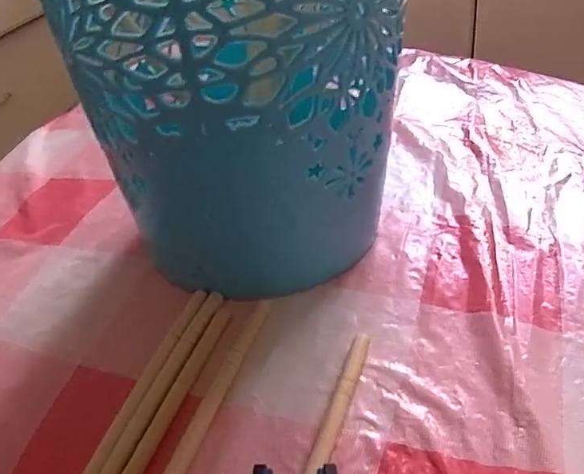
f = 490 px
Operator: Distance of the spot at pixel (486,371) from the lens? I need it in m. Round it.
Robot: 0.14 metres
Operator: Next: the spot at pixel (222,297) or the spot at pixel (350,123), which is closer to the camera?
Robot: the spot at pixel (350,123)
Operator: Is the spot at pixel (318,208) nearer to the camera than the spot at pixel (563,115), or the other way round?
Robot: the spot at pixel (318,208)
Operator: How far is the spot at pixel (534,411) from where the picture was taken? I need it in m. Round it.
Robot: 0.13 metres
